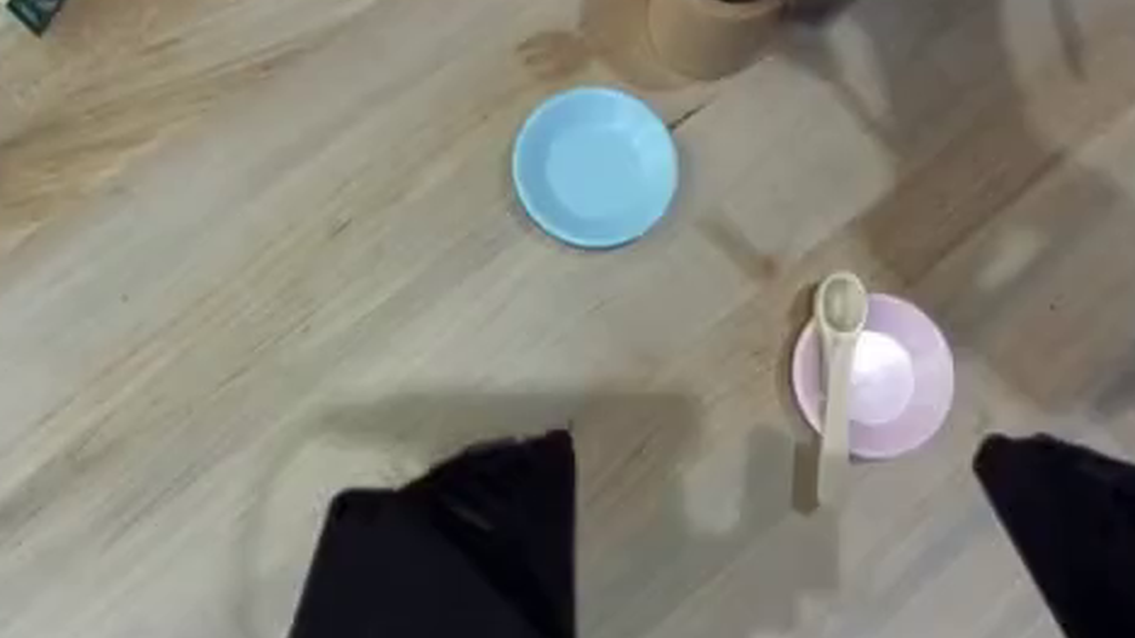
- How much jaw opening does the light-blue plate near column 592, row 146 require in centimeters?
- 7.8cm, roughly.
